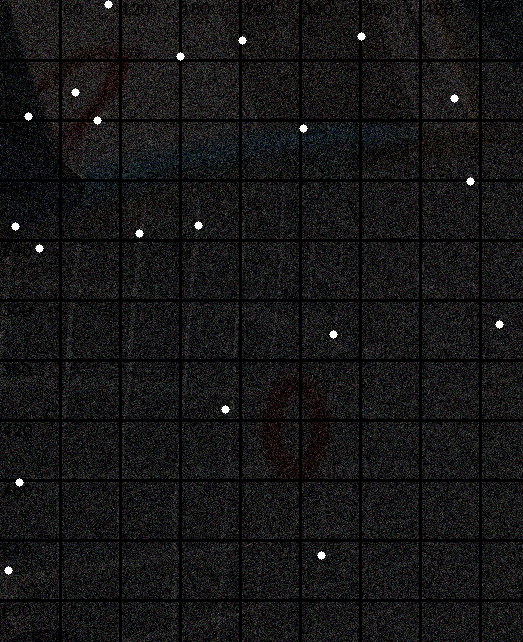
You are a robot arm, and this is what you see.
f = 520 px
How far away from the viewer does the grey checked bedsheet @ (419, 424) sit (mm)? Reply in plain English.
Approximately 528 mm.
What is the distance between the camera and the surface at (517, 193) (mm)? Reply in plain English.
About 871 mm from the camera.
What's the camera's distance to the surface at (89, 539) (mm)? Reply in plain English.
Depth: 245 mm.
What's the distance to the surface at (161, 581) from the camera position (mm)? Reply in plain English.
272 mm or so.
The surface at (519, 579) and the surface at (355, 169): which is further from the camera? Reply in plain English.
Probably the surface at (519, 579).
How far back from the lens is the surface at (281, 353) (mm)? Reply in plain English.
The surface at (281, 353) sits about 364 mm away.
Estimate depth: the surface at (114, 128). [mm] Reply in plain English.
Looks like 282 mm.
